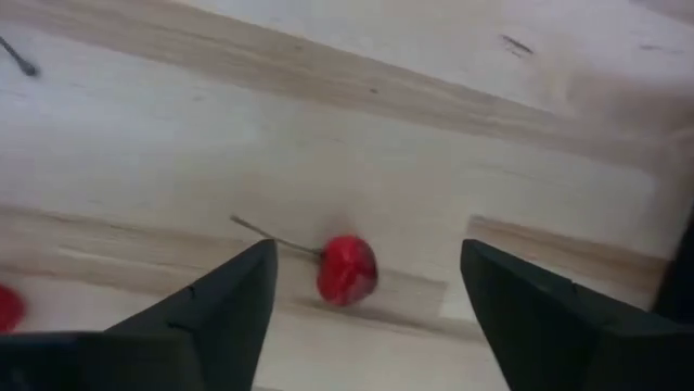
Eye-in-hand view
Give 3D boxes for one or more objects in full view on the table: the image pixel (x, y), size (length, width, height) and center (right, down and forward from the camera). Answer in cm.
red cherry: [347, 275], [2.2, 1.9, 1.7], [0.0, 2.5, 12.5] cm

